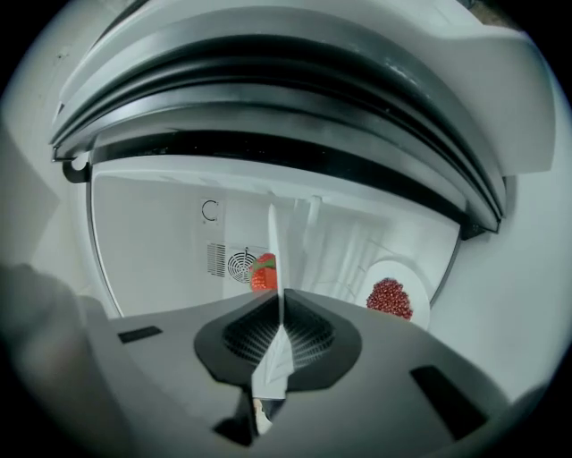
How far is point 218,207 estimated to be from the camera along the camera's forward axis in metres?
0.279

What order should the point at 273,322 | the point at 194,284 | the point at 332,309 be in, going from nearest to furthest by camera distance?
the point at 332,309 < the point at 273,322 < the point at 194,284

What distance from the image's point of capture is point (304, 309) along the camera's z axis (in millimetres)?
77

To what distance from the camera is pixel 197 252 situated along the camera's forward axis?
0.296 meters

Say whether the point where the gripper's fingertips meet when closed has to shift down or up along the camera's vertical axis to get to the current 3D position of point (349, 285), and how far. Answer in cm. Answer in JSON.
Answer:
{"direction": "down", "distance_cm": 9.0}

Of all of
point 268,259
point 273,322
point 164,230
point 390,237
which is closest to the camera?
point 273,322

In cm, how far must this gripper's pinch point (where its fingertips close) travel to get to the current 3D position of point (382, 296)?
18.4

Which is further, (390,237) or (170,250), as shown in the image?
(170,250)

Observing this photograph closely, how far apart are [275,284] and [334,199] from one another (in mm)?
96

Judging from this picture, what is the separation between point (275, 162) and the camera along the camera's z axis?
2.79 inches

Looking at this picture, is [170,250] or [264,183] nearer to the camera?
[264,183]

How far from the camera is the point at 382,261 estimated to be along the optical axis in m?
0.188

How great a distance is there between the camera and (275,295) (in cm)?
9.6

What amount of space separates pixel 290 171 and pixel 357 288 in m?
0.283

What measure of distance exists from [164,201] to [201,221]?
0.094m

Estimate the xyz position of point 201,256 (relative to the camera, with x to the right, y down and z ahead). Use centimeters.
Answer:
(-20.7, 7.7, 30.1)

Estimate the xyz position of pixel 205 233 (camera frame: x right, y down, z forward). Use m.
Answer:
(-0.187, 0.018, 0.290)

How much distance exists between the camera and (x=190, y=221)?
10.50 inches

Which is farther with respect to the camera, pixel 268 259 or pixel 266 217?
pixel 266 217

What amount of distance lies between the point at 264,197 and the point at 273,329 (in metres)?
0.235

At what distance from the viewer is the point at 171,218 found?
0.234 m

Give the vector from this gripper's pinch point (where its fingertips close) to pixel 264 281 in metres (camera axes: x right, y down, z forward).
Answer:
(-0.013, 0.003, 0.023)

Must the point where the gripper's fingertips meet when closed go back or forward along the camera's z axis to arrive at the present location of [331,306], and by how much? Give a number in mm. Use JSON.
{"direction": "back", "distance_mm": 32}

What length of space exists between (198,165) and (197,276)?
1.128 feet

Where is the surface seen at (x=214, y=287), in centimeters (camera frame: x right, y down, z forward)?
(-19.1, 16.8, 32.2)

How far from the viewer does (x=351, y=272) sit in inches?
11.47

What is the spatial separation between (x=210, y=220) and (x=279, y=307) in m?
0.261
